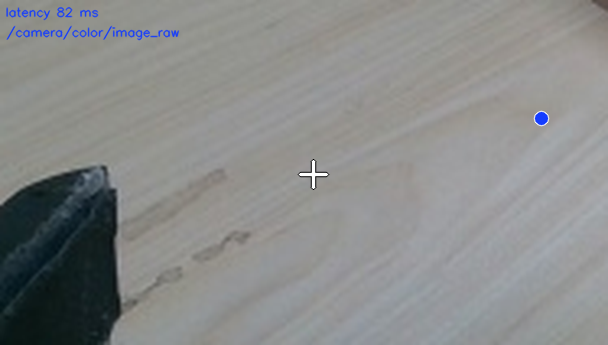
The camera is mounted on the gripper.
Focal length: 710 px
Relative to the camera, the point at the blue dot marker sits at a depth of 0.246 m.
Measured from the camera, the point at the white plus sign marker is 0.238 m away.
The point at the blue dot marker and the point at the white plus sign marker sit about 0.083 m from each other.
